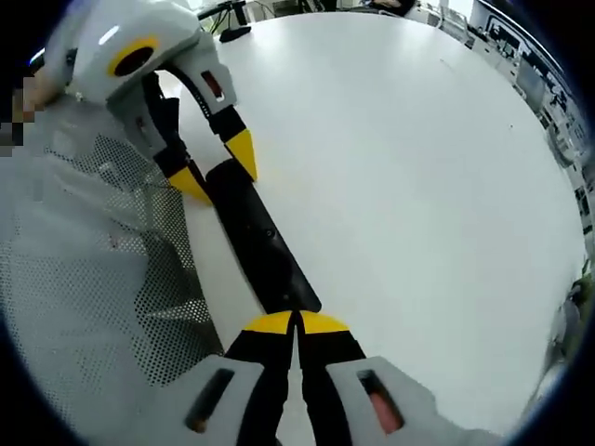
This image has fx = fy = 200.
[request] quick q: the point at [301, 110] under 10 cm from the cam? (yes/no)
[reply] no
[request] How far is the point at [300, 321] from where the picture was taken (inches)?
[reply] 3.7 in
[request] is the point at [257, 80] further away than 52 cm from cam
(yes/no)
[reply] no
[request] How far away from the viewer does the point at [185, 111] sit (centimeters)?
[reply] 23.1 cm
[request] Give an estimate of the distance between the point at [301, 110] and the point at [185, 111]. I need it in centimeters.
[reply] 18.4 cm
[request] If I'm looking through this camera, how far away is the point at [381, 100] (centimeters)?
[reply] 19.7 cm
